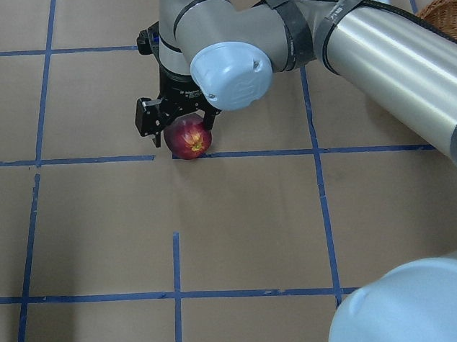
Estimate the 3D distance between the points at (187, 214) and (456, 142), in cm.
51.2
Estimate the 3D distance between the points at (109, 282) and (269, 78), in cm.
43.6
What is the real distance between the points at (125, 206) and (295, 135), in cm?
32.5
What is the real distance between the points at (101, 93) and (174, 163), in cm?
20.1
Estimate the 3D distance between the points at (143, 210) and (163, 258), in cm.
8.7
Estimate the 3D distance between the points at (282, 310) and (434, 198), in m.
0.319
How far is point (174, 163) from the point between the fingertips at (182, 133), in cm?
7.2
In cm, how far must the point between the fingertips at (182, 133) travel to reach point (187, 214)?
13.6
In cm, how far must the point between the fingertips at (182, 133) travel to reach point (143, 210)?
14.4
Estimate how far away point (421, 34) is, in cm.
42.6
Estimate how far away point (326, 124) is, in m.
0.897
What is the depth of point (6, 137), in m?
0.919
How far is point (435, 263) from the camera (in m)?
0.241
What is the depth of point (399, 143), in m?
0.869
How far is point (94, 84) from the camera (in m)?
0.953
